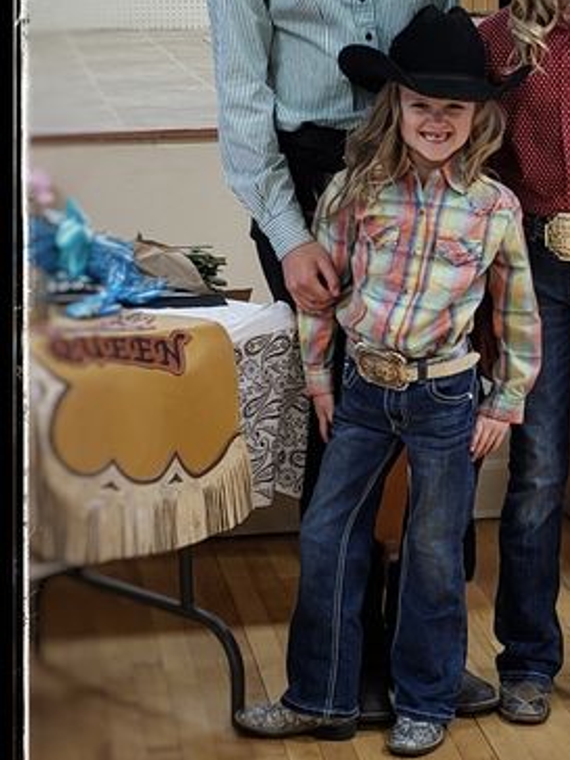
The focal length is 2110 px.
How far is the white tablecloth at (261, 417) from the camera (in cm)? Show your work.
Endpoints: (208, 308), (297, 500)
Actual span: about 28.2 cm
Span in pixels = sqrt((297 - 208)^2 + (500 - 308)^2) = 212 px
Depth = focal length * actual span / span in pixels = 2110 * 28.2 / 212 = 280.7 cm
